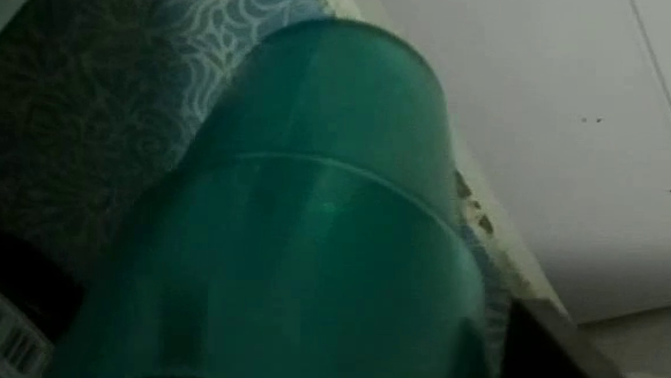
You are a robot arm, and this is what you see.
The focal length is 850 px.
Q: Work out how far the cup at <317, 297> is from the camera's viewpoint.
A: 14.4 centimetres
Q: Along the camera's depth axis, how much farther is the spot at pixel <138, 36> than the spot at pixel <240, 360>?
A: 11.4 centimetres
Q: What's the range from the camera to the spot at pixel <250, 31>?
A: 24.2 centimetres
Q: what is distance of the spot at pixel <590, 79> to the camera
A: 35.0 centimetres
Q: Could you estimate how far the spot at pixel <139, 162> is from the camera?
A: 27.6 centimetres
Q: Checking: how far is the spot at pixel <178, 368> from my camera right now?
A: 12.9 centimetres
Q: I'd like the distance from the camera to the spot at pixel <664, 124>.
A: 35.9 centimetres
